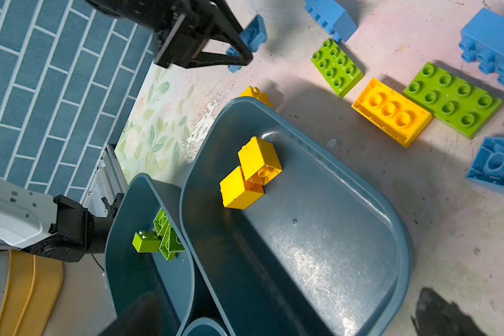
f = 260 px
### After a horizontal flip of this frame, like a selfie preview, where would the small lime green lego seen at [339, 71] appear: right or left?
Left

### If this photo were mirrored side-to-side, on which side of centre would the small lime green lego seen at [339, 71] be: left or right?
Left

